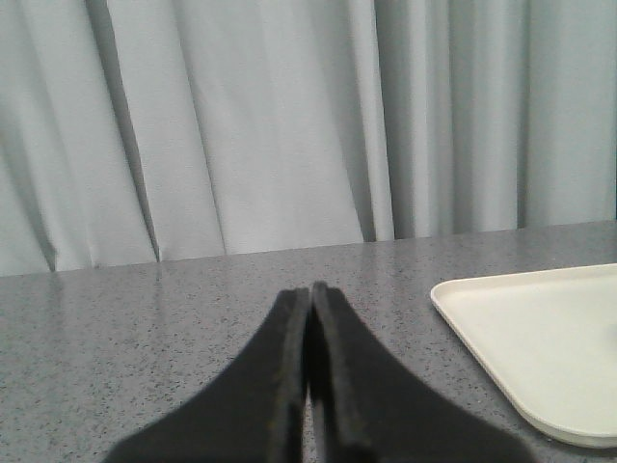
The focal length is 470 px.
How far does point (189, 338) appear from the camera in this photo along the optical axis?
0.411 meters

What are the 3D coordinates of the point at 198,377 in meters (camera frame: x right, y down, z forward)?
(-0.081, 0.122, 0.346)

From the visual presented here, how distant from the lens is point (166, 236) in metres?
0.636

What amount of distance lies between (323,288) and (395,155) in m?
0.558

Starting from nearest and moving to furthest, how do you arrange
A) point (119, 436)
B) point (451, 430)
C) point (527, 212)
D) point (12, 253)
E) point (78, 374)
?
point (451, 430) → point (119, 436) → point (78, 374) → point (12, 253) → point (527, 212)

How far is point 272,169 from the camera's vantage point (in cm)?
62.3

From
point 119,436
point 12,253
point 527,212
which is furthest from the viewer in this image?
point 527,212

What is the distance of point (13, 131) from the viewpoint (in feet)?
2.019

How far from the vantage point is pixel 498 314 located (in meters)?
0.397

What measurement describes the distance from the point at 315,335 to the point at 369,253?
0.500m

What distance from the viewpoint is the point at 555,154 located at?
25.91 inches

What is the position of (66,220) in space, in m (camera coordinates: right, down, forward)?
(-0.323, 0.014, 0.633)

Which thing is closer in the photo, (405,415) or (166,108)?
(405,415)

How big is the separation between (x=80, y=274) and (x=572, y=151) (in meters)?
0.679

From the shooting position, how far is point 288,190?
62.9 centimetres

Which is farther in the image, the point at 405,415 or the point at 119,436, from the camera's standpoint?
the point at 119,436

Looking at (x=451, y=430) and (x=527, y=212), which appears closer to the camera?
(x=451, y=430)

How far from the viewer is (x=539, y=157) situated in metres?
0.669

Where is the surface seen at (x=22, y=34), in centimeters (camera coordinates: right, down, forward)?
(-35.3, -21.6, 58.6)

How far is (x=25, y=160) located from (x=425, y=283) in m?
0.526

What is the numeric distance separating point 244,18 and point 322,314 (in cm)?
55.7

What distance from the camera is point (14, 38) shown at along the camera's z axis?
589 millimetres

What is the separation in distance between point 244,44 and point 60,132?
25.5 centimetres
